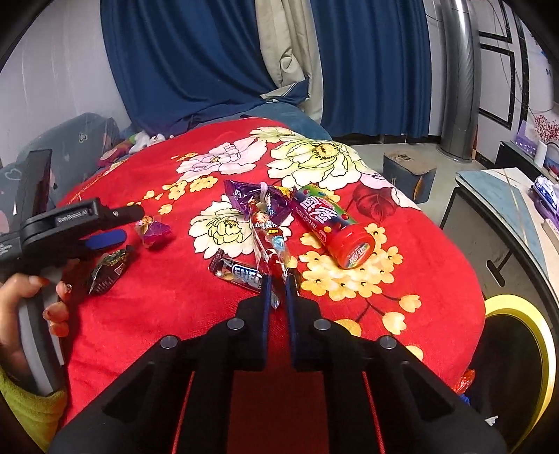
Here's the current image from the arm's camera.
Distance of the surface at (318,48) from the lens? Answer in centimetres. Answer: about 118.3 centimetres
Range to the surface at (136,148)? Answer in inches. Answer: about 39.7 inches
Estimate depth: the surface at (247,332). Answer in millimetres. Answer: about 75 millimetres
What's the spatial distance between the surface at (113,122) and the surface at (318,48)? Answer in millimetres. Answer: about 1758 millimetres
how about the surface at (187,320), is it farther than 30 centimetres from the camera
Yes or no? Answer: no
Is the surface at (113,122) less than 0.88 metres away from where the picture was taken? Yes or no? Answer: no
